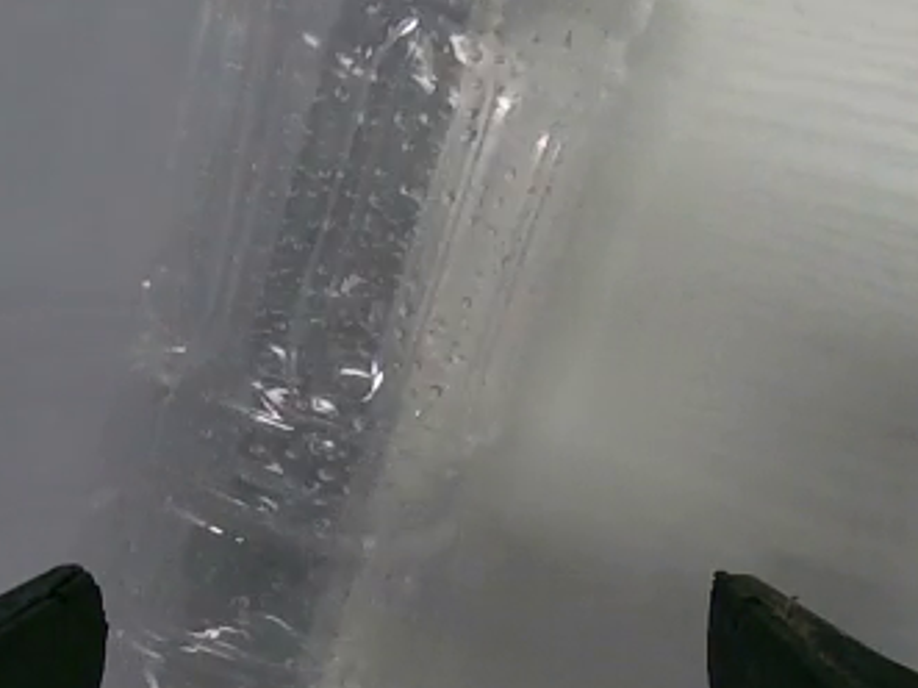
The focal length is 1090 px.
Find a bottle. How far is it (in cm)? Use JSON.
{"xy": [425, 12], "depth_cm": 19.4}
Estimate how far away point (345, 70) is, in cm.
20.1
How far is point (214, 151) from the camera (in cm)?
20.5
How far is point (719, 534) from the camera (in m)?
0.18
